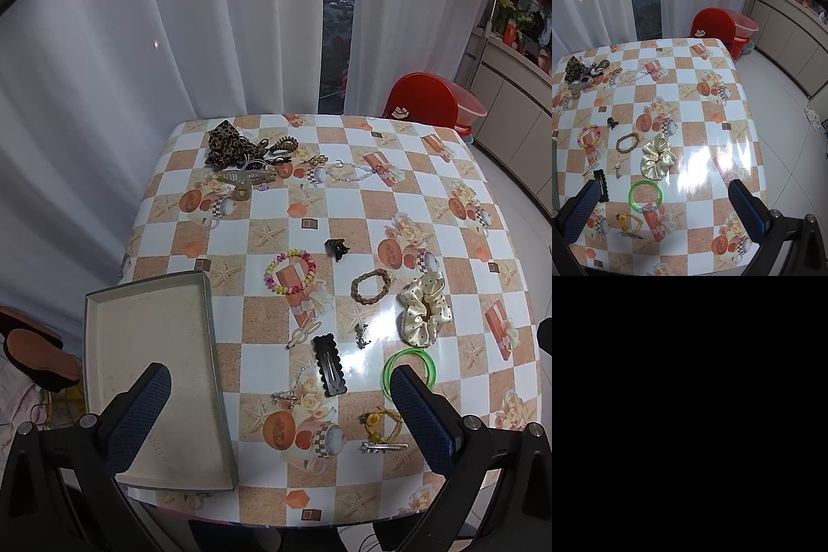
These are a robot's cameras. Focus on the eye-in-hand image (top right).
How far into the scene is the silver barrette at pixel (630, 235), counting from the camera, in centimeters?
27 centimeters

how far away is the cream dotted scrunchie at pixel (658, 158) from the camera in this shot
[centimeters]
34 centimeters

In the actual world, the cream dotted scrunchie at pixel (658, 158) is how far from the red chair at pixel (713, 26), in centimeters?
103 centimeters

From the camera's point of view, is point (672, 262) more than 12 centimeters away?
yes

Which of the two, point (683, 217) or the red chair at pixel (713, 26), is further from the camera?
the red chair at pixel (713, 26)

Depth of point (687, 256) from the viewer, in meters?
0.27 meters

